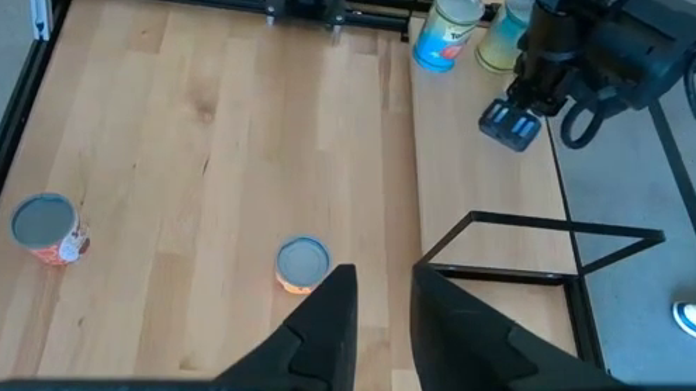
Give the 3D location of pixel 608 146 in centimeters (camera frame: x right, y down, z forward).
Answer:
(109.1, -20.2, 194.5)

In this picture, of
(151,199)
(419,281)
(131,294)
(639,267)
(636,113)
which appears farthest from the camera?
(636,113)

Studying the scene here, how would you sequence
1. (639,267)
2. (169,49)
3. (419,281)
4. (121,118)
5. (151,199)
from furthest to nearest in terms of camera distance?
(639,267) → (169,49) → (121,118) → (151,199) → (419,281)

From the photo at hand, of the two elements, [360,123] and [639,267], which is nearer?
[360,123]

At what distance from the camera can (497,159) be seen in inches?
24.77

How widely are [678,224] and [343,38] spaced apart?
174.8cm

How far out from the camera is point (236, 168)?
59.8 centimetres

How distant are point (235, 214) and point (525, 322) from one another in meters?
0.390

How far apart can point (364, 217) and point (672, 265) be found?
1668 millimetres

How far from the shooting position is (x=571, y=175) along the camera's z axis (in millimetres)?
1832

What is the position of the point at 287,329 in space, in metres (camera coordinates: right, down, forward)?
(-0.009, 0.021, 0.070)

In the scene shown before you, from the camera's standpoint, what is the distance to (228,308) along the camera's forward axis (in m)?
0.514

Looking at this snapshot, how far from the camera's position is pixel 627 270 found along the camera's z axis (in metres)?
1.686

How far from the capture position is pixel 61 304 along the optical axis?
48.1cm

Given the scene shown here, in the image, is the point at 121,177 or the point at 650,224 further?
the point at 650,224

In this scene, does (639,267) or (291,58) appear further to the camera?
(639,267)

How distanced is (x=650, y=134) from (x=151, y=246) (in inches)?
86.00

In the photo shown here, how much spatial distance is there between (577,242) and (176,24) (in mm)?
663

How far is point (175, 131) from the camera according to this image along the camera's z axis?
604 millimetres

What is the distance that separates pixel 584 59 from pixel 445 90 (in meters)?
0.278

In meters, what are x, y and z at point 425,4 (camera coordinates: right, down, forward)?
(0.131, -0.323, 0.783)

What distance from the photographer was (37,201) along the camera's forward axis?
47.3 cm

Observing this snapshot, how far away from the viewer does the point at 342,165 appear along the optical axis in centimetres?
63.0
